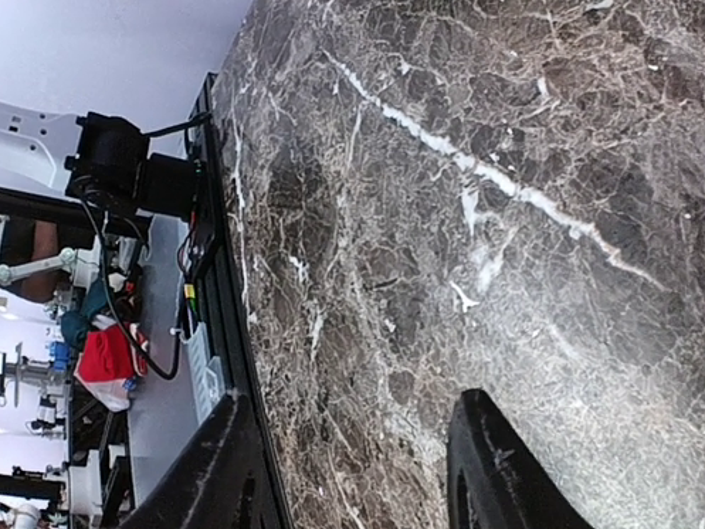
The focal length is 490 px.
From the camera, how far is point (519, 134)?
6.77 inches

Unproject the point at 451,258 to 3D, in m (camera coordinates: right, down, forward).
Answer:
(0.040, -0.002, 0.195)

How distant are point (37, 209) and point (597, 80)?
2.554 feet

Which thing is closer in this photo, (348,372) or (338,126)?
(348,372)

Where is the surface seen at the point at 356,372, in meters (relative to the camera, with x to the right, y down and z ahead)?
(0.002, 0.053, 0.236)

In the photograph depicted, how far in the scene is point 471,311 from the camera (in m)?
0.181

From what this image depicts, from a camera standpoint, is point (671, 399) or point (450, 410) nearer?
point (671, 399)

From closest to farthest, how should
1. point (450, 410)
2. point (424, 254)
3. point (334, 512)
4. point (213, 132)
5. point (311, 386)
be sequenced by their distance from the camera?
point (450, 410), point (424, 254), point (334, 512), point (311, 386), point (213, 132)

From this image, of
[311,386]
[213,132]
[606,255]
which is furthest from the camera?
[213,132]

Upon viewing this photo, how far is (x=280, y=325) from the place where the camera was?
31.4 centimetres

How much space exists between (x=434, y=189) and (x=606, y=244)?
0.088 m

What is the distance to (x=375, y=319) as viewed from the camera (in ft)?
0.756

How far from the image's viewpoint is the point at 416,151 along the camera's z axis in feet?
0.733

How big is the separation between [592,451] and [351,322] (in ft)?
0.465

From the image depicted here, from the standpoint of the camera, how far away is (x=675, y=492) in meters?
0.104

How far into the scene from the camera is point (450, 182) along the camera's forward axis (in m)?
0.201

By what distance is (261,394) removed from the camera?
1.056ft

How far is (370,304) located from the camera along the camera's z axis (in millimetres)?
235

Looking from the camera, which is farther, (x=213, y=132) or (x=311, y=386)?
(x=213, y=132)

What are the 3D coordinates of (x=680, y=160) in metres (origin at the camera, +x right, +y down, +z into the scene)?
(0.096, -0.029, 0.118)

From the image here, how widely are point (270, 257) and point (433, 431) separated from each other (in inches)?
7.58

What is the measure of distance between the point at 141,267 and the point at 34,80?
0.357 meters

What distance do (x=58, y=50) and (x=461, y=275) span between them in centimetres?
62.0
